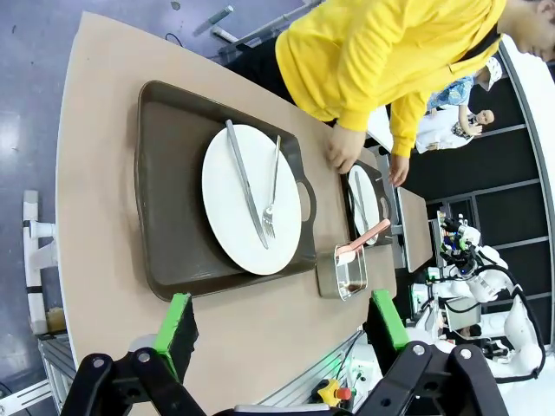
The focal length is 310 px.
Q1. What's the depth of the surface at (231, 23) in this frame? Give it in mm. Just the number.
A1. 1998

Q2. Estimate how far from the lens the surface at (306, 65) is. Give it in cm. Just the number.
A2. 77.5

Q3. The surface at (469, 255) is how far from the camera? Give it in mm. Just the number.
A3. 1069

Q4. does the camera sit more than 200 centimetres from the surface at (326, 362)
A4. No.

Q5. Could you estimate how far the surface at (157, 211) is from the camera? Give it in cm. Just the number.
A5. 38.2

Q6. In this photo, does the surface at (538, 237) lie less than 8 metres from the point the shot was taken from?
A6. Yes.

